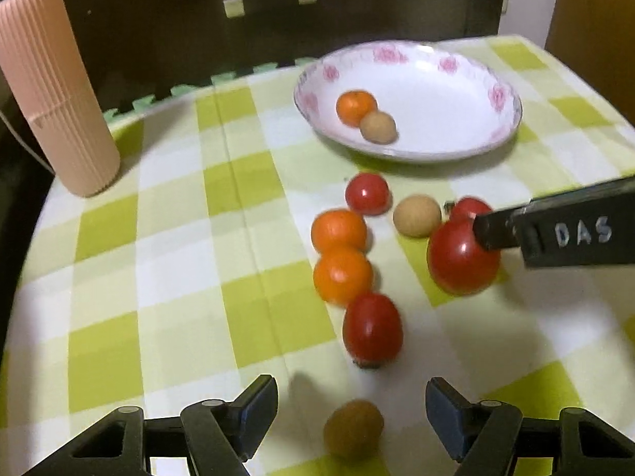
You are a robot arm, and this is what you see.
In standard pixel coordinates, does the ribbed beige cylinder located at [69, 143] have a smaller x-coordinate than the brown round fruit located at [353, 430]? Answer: Yes.
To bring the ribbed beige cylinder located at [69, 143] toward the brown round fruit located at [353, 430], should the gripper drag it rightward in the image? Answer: Yes.
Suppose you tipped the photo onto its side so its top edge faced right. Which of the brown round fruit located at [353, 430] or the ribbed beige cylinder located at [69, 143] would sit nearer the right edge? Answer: The ribbed beige cylinder.
